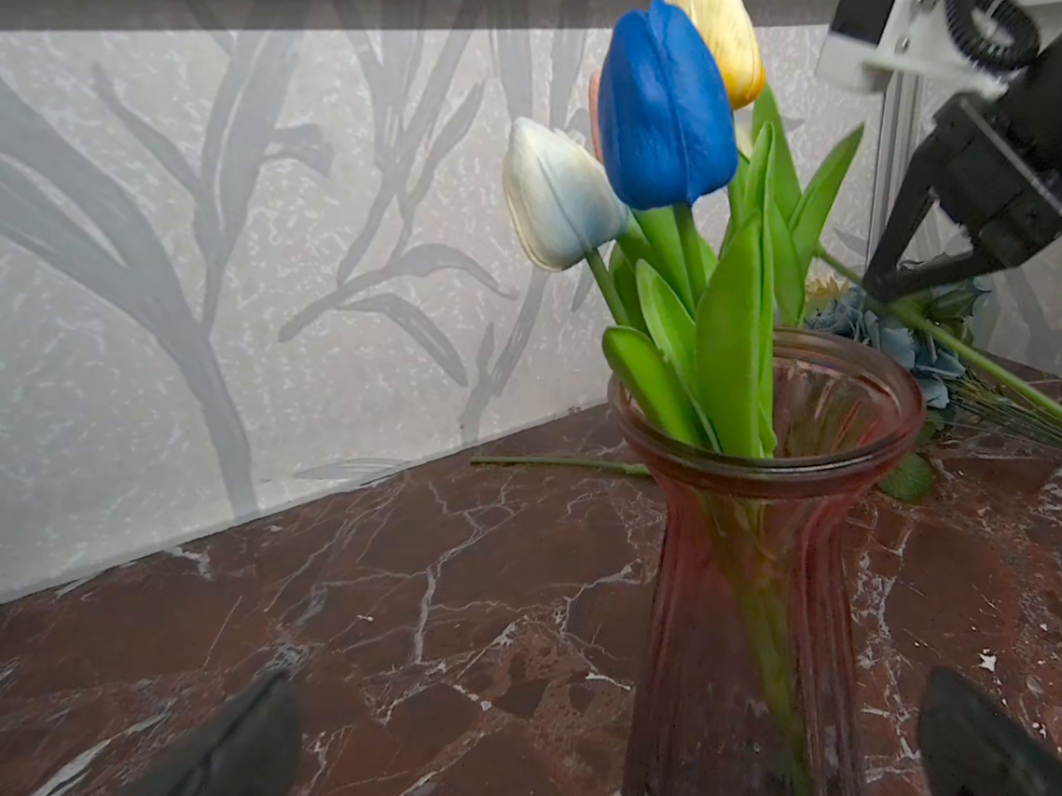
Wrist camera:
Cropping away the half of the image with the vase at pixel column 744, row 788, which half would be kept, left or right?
Left

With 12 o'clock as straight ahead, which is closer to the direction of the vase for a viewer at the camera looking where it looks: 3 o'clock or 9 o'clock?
3 o'clock

